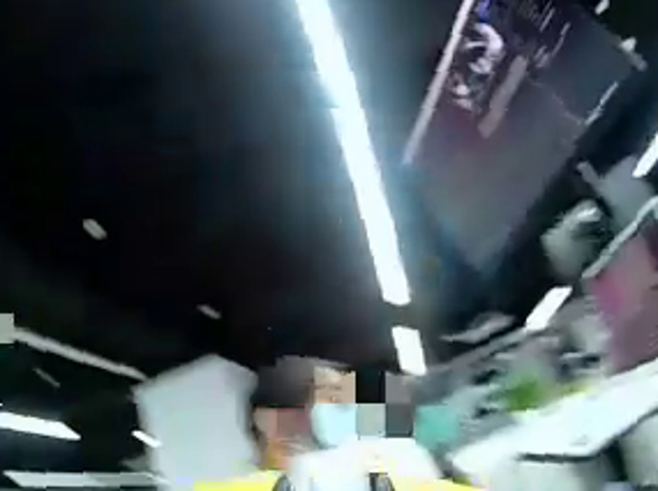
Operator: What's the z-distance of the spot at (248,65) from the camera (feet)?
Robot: about 7.8 feet
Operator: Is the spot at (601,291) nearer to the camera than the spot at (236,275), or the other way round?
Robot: the spot at (601,291)
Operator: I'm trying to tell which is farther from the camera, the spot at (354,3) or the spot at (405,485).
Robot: the spot at (354,3)
